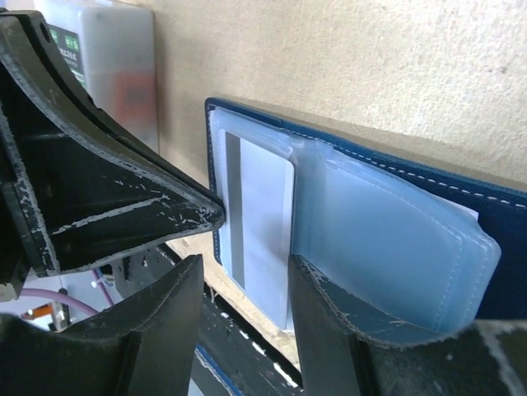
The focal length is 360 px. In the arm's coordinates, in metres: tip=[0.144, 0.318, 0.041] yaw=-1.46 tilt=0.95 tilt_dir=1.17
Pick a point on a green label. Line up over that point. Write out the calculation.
Green label: at (66, 39)
Where the gripper would land: (281, 249)
Error right in the image: about -0.140 m
Error up in the image: about 0.089 m
Image right, in the arm's axes = (cos(yaw), sin(yaw)) = (cos(-1.46), sin(-1.46)) = (0.111, -0.994)
Image up, in the arm's axes = (-sin(yaw), cos(yaw)) = (0.994, 0.111)
Move = error right * image right + error up * image up = -0.140 * (0.111, -0.994) + 0.089 * (0.994, 0.111) = (0.073, 0.149) m
Goal = tip + move = (0.144, 0.318) + (0.073, 0.149) = (0.217, 0.467) m
Distance to move = sqrt(0.073^2 + 0.149^2) = 0.166 m
Already lined up (within 0.02 m)? 0.166 >= 0.02, so no
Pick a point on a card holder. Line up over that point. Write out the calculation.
Card holder: at (427, 296)
Where the gripper would land: (281, 249)
Error right in the image: about 0.062 m
Error up in the image: about 0.009 m (as if seen from straight overhead; perspective puts the point's pixel below the landing spot)
Image right, in the arm's axes = (cos(yaw), sin(yaw)) = (cos(-1.46), sin(-1.46)) = (0.111, -0.994)
Image up, in the arm's axes = (-sin(yaw), cos(yaw)) = (0.994, 0.111)
Move = error right * image right + error up * image up = 0.062 * (0.111, -0.994) + 0.009 * (0.994, 0.111) = (0.016, -0.061) m
Goal = tip + move = (0.144, 0.318) + (0.016, -0.061) = (0.160, 0.257) m
Distance to move = sqrt(0.016^2 + (-0.061)^2) = 0.063 m
Already lined up (within 0.02 m)? 0.063 >= 0.02, so no
